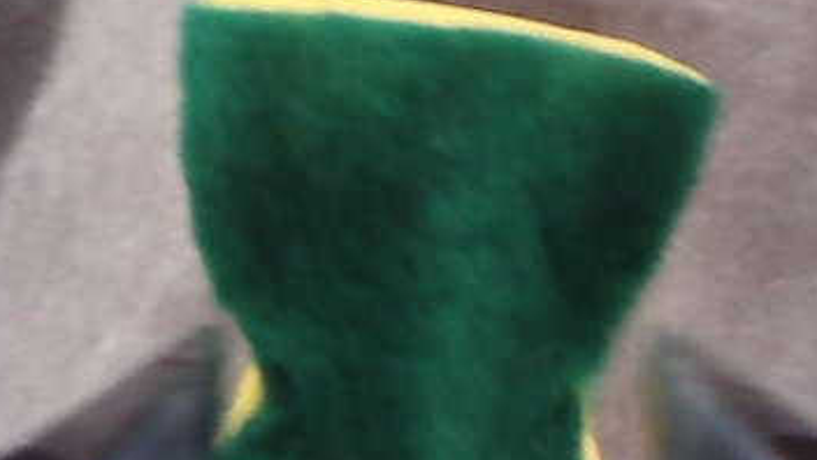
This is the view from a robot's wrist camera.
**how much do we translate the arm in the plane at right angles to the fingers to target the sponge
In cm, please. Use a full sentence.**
The lateral and vertical move bringing the gripper in line with the sponge is 0.1 centimetres right and 2.3 centimetres up.

